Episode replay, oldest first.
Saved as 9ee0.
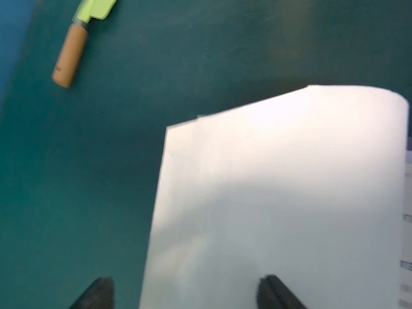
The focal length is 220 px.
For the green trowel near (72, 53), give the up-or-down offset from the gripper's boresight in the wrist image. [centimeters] 8.6 cm up
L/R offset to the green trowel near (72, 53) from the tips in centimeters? 15.6 cm to the left
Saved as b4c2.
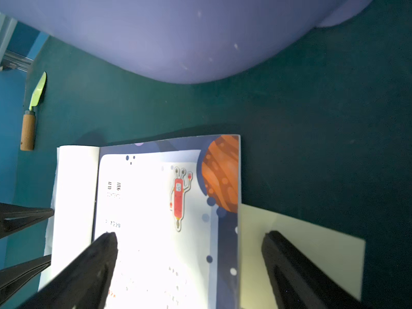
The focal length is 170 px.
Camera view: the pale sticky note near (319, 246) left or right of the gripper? right
